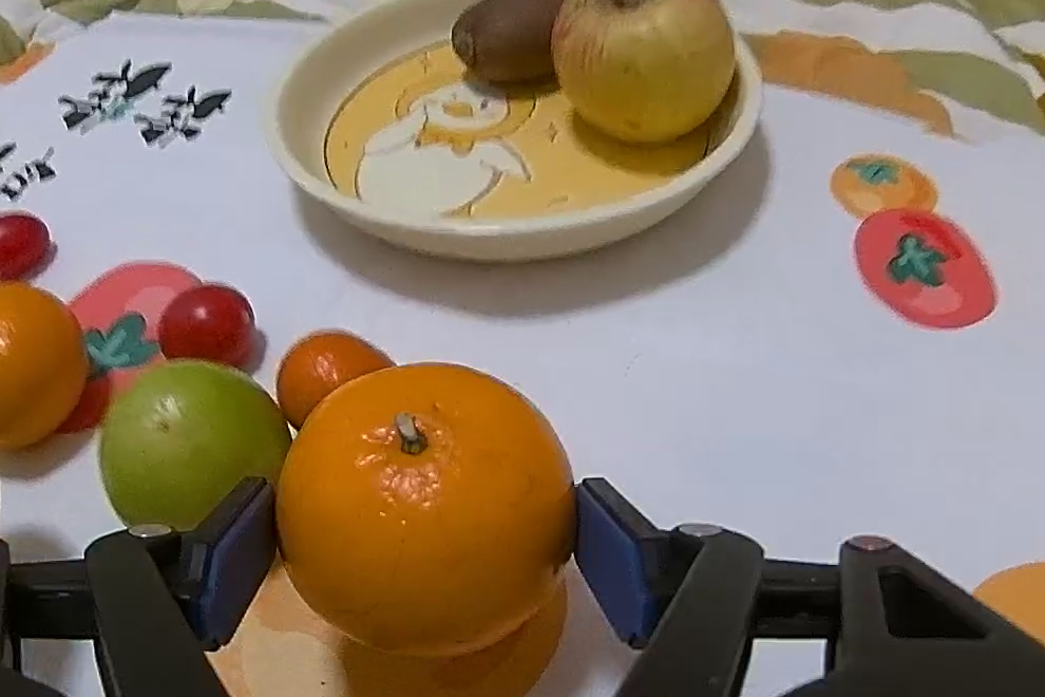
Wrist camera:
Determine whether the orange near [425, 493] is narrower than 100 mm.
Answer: Yes.
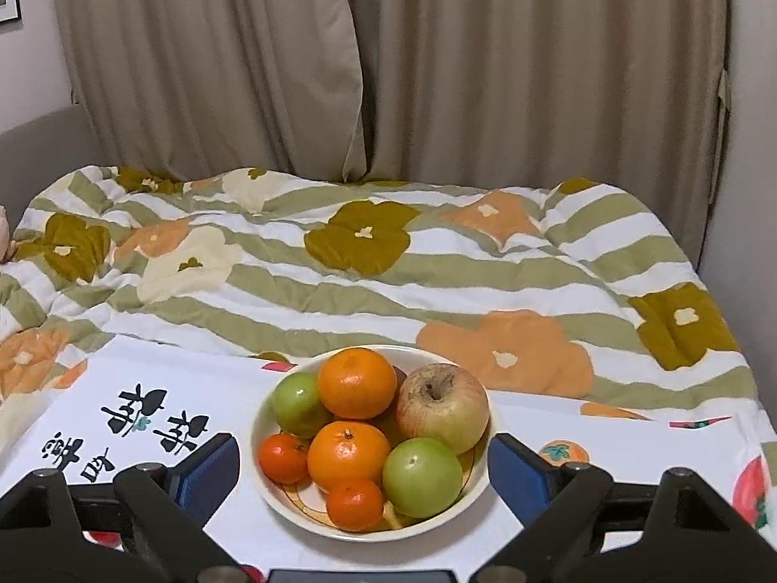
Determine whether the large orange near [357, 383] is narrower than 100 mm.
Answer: Yes.
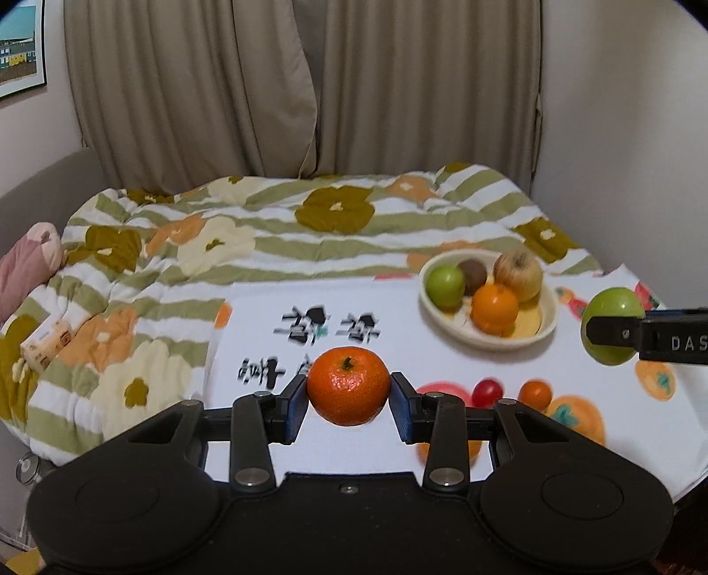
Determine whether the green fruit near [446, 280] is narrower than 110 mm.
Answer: Yes.
